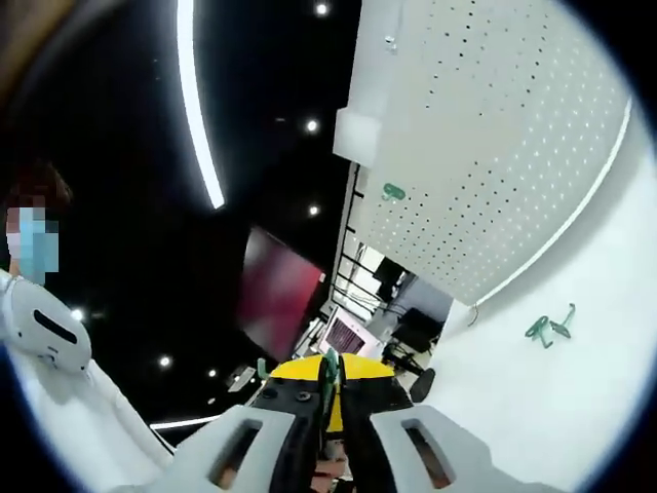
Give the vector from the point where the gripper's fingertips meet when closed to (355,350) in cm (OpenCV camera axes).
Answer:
(8.7, 34.6, 70.9)

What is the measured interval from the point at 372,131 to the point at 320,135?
2.766 feet

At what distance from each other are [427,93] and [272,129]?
256.2 cm

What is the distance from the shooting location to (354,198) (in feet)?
14.137

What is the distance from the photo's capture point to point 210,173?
1489 mm

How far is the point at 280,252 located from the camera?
2.453 feet

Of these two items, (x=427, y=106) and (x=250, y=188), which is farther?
(x=250, y=188)

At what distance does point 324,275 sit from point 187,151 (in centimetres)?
196.2

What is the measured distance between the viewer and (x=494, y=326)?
32.4cm

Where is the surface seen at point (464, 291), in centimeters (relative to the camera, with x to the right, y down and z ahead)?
(31.9, 8.9, 44.8)

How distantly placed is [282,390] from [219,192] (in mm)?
1955

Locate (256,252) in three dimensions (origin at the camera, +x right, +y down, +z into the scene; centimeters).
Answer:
(-29.5, -0.8, 81.0)

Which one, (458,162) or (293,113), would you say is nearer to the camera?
(458,162)

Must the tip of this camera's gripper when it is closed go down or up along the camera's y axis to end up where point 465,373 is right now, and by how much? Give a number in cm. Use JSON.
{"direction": "down", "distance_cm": 18.0}

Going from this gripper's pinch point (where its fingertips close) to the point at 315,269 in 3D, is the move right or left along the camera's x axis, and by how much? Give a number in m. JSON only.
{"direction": "left", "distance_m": 0.064}

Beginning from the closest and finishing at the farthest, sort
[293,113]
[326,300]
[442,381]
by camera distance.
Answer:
[442,381]
[293,113]
[326,300]

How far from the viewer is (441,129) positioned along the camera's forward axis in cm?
25.8

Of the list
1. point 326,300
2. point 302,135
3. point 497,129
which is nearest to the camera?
point 497,129

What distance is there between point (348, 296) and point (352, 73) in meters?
5.291

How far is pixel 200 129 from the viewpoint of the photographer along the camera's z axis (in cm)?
119.1

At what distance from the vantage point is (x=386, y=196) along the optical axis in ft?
1.359

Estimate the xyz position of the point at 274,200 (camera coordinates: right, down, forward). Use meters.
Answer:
(-0.826, -0.768, 2.990)

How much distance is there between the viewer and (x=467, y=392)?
269 millimetres

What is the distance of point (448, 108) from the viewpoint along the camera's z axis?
0.227 metres

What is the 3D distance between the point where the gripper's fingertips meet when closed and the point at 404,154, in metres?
0.321

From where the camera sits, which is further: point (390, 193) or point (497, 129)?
point (390, 193)

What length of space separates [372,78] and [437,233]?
278.8 centimetres
